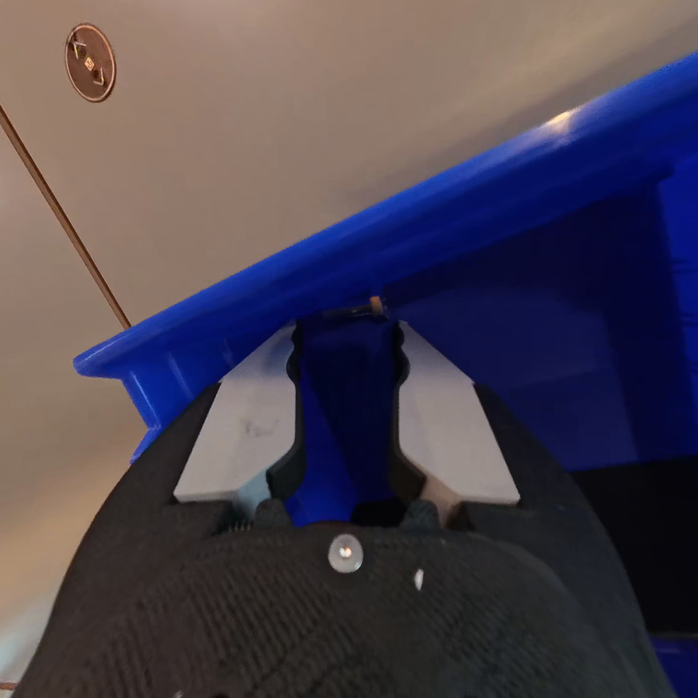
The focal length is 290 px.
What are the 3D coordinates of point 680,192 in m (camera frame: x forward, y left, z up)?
(0.111, -0.126, 0.060)

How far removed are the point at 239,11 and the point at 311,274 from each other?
0.163 meters

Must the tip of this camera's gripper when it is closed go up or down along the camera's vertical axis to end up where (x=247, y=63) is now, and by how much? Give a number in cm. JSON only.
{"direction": "up", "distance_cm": 12.7}

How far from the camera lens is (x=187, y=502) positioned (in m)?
0.061

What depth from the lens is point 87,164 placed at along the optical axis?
18.3cm

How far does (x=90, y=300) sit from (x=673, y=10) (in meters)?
0.334

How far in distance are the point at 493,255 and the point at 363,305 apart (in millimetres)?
68

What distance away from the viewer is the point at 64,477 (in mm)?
284

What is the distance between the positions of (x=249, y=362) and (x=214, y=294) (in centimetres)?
3.5

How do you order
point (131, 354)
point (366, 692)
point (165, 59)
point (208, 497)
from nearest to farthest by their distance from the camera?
point (366, 692) < point (208, 497) < point (131, 354) < point (165, 59)

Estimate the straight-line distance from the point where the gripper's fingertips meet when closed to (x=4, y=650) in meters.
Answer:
0.794

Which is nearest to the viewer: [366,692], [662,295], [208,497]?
[366,692]

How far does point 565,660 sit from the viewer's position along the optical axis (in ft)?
0.129

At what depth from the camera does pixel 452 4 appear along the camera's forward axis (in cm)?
12.0

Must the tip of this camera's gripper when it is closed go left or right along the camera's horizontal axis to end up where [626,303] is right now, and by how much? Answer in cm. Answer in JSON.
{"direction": "right", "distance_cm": 12.6}

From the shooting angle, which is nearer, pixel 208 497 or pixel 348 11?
pixel 208 497

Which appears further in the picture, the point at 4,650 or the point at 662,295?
the point at 4,650

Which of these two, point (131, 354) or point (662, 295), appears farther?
point (662, 295)

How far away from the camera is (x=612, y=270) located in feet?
0.428

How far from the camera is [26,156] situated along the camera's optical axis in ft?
0.635

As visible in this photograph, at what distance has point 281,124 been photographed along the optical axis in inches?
5.88

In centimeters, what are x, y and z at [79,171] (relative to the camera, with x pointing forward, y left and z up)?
(18.5, 17.1, 11.2)

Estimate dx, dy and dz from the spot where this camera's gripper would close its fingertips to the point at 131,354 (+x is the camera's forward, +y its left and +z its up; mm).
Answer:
(-65, 65, -16)

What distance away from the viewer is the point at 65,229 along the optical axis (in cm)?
20.2

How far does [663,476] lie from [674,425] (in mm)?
25

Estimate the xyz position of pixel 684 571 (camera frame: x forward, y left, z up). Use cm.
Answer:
(10.7, -12.2, -8.1)

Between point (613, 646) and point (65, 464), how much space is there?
392 millimetres
